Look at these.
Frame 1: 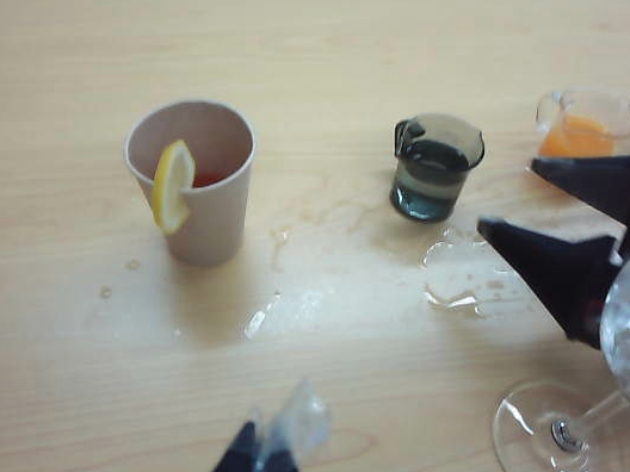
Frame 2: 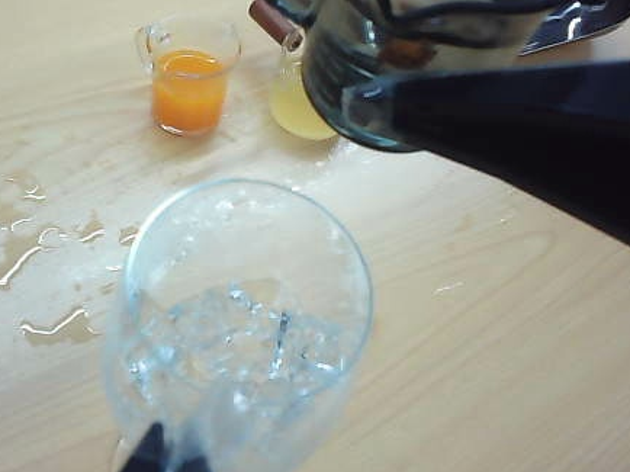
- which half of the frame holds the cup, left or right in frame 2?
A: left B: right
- A
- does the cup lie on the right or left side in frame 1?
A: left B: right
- B
